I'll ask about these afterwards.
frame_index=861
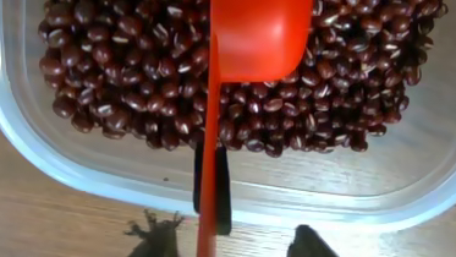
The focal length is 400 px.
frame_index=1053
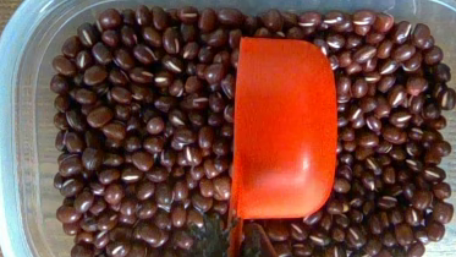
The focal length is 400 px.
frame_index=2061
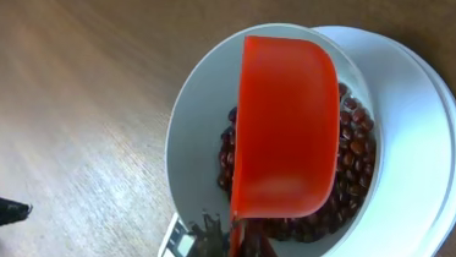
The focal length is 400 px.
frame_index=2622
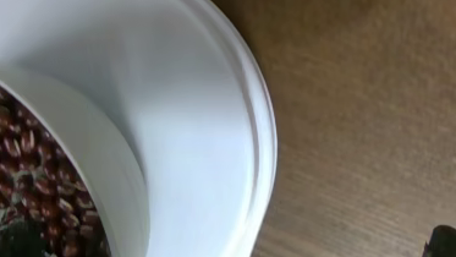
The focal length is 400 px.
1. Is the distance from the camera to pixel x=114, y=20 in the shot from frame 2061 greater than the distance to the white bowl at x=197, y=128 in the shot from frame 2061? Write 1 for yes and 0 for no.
1
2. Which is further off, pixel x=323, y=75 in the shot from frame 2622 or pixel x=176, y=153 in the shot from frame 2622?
pixel x=323, y=75 in the shot from frame 2622
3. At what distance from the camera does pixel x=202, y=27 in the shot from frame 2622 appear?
approx. 12.7 cm
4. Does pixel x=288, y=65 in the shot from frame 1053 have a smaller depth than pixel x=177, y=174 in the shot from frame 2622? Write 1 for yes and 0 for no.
1
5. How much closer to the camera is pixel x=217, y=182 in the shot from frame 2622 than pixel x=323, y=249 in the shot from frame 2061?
4.3 cm
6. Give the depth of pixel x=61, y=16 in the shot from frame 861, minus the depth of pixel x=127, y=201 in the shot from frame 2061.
-24.9 cm
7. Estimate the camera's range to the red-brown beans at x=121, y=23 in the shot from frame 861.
approx. 12.3 cm
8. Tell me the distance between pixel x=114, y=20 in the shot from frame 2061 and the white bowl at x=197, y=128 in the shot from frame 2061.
approx. 24.5 cm
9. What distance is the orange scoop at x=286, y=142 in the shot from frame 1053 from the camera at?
approx. 10.4 cm
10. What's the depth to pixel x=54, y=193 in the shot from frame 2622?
approx. 13.6 cm
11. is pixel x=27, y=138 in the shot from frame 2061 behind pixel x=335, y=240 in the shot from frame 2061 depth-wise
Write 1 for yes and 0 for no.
1
